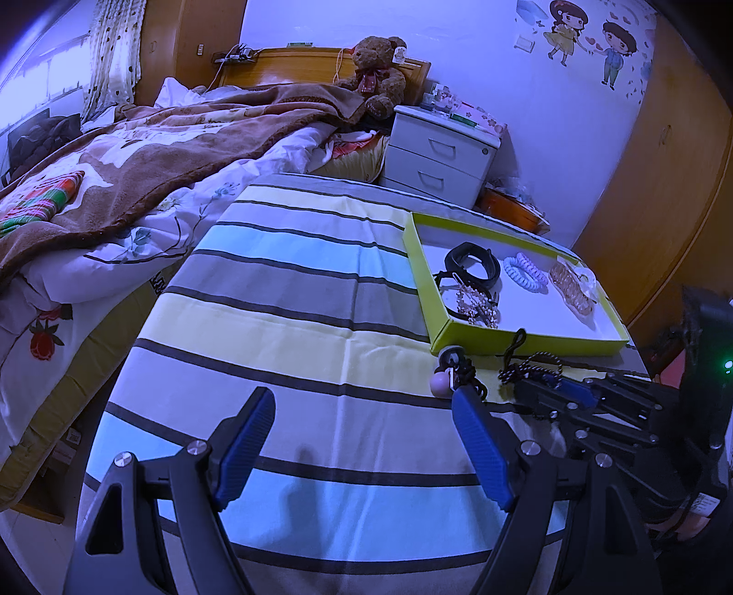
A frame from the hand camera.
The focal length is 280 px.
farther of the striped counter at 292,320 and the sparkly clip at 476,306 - the sparkly clip
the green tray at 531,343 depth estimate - 195 mm
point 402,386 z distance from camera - 174 mm
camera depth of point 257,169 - 481 mm
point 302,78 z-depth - 1179 mm
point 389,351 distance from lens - 190 mm
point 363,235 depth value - 280 mm
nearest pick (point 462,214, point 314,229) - point 314,229
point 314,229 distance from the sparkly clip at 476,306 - 171 mm
